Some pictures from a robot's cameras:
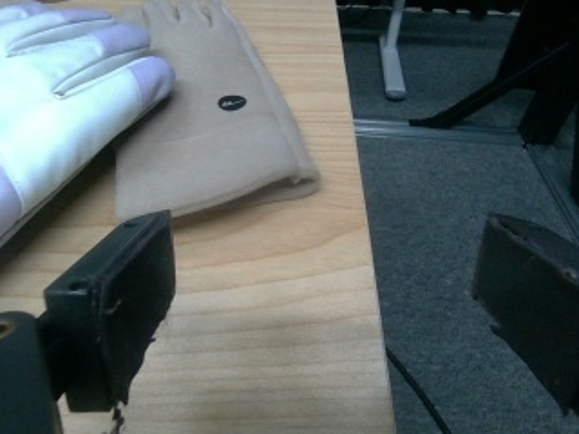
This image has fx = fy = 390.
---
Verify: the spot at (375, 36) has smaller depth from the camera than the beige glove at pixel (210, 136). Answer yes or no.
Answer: No
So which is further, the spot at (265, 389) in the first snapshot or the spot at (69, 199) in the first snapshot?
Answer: spot at (69, 199) in the first snapshot
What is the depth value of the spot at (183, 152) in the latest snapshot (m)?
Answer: 0.173
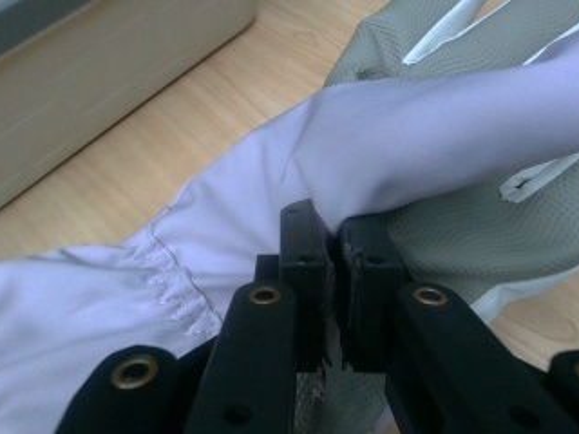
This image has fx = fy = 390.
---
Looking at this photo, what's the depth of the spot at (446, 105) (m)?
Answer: 0.080
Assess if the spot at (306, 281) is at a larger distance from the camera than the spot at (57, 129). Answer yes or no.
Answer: No
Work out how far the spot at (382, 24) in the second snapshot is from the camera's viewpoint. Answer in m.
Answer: 0.135
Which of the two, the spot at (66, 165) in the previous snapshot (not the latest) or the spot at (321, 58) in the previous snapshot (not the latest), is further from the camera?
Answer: spot at (321, 58) in the previous snapshot (not the latest)
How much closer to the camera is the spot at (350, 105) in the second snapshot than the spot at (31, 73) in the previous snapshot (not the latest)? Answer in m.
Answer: 0.061
